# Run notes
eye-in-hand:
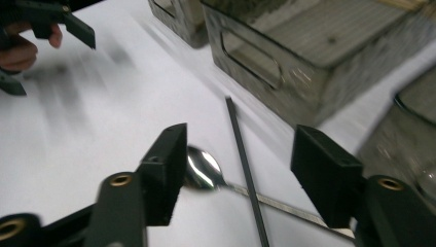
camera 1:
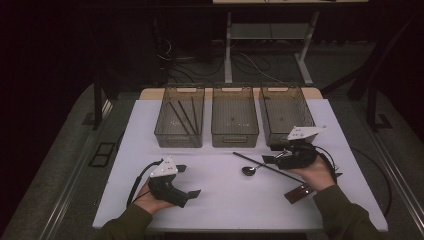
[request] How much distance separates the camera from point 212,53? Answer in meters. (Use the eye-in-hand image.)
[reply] 0.262 m
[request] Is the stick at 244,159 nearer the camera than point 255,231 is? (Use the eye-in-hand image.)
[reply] No
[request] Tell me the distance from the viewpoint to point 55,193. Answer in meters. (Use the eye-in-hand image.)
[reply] 0.203 m
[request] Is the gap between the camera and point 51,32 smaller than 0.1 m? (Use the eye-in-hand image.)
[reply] No
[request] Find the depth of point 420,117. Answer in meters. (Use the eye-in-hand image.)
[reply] 0.108 m
